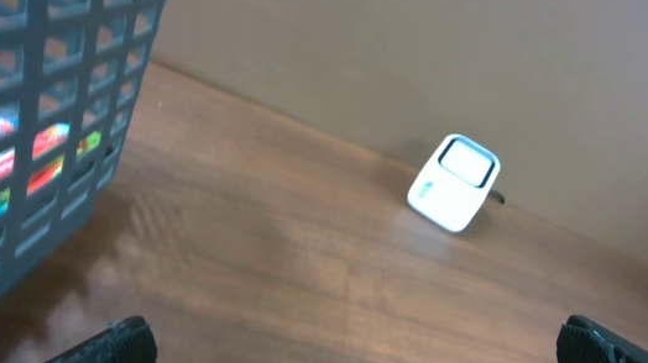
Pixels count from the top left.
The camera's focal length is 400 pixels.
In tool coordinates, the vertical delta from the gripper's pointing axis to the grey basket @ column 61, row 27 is 6.3 cm up.
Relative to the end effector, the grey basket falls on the left.
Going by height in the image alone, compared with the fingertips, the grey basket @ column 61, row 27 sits higher.
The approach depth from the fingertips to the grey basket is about 9.8 cm.
